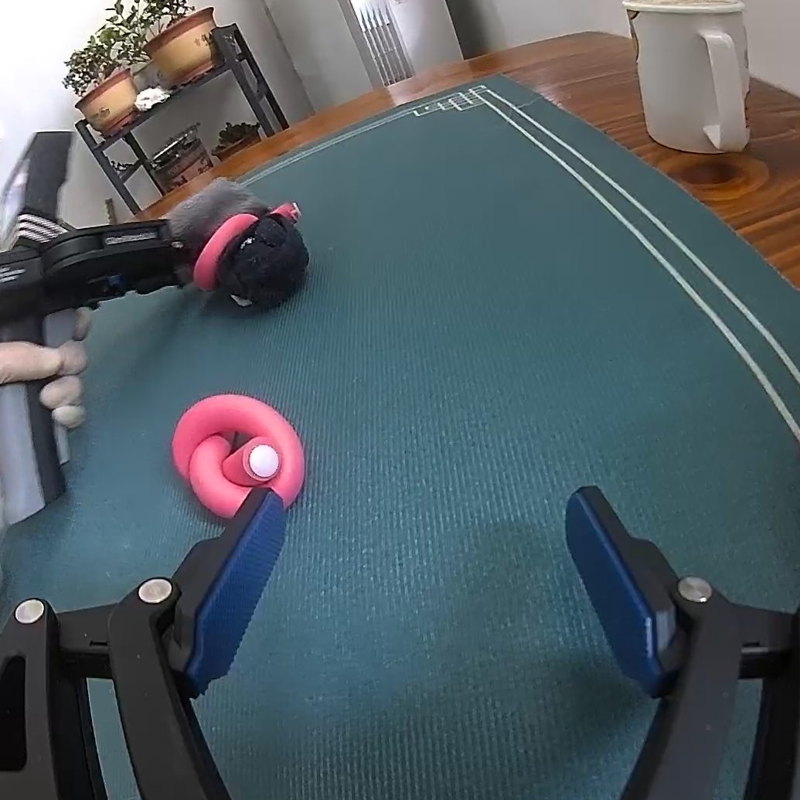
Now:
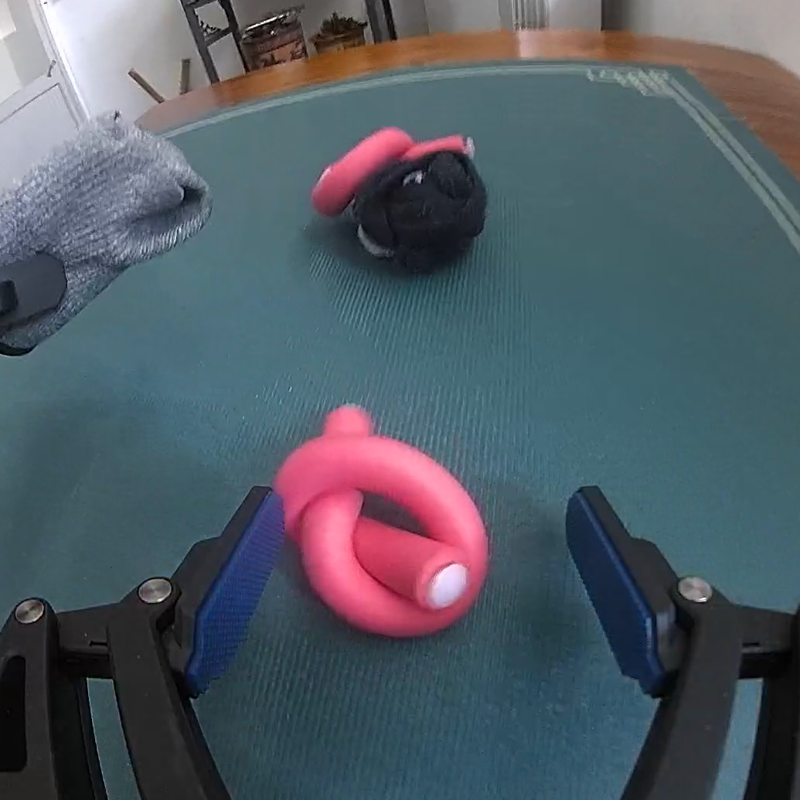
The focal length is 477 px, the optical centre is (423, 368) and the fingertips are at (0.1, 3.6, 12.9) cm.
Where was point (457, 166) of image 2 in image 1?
[274, 224]
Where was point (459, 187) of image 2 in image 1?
[276, 238]
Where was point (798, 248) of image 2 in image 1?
[583, 182]
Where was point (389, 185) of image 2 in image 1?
[233, 252]
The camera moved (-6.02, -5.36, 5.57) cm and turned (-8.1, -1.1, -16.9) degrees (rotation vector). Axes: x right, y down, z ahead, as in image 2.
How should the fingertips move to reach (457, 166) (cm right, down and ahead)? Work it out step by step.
Same point in image 1: (274, 224)
Lens distortion: too large to triangulate
Estimated depth ≈ 18.0 cm
Right of the camera ≈ 1.4 cm
Down from the camera ≈ -8.2 cm
From the fingertips = (right, down, depth) - fingertips = (1.4, -8.2, 18.0) - (0.1, 3.6, 12.9) = (1.3, -11.8, 5.1) cm
Would closing now pinch that exact spot? no
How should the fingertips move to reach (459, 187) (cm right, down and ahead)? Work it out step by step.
Same point in image 1: (276, 238)
Lens distortion: too large to triangulate
Estimated depth ≈ 17.6 cm
Right of the camera ≈ 1.4 cm
Down from the camera ≈ -7.1 cm
From the fingertips = (right, down, depth) - fingertips = (1.4, -7.1, 17.6) - (0.1, 3.6, 12.9) = (1.3, -10.7, 4.7) cm
Would closing now pinch that exact spot? no
